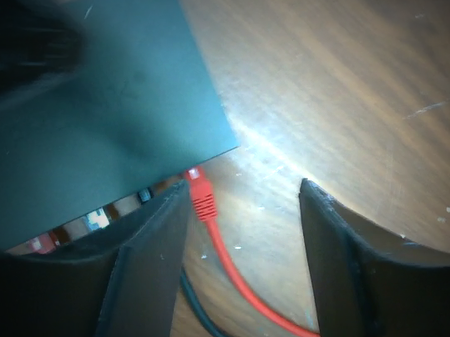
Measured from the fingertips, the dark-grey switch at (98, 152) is 8 centimetres away.
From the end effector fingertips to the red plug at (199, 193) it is 4 centimetres.
